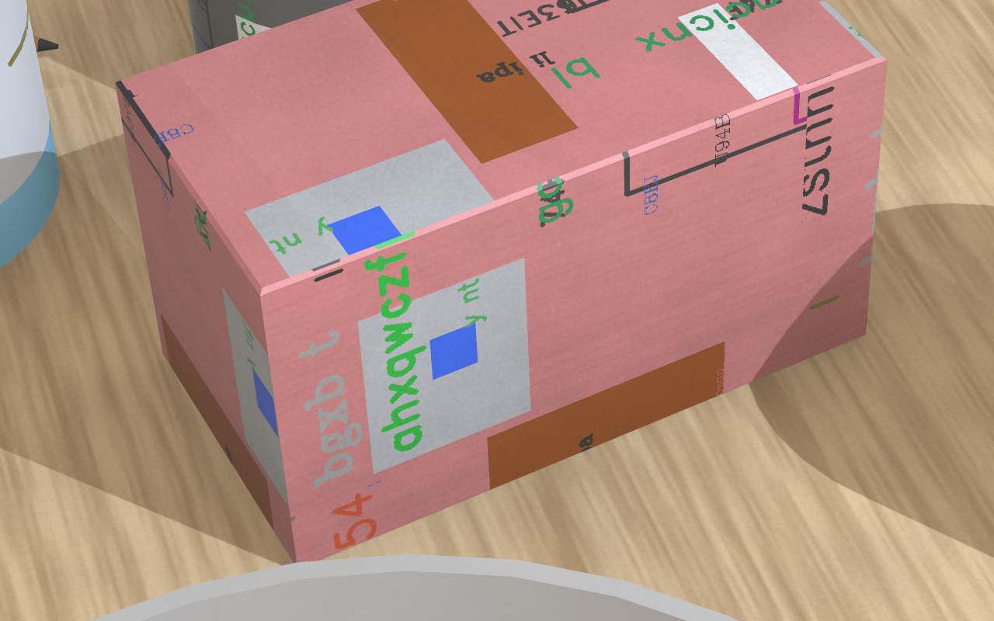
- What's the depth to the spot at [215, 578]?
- About 48.2 cm.
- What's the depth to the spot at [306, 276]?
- About 43.7 cm.
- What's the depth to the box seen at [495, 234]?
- About 45.2 cm.
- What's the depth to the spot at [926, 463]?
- About 49.5 cm.
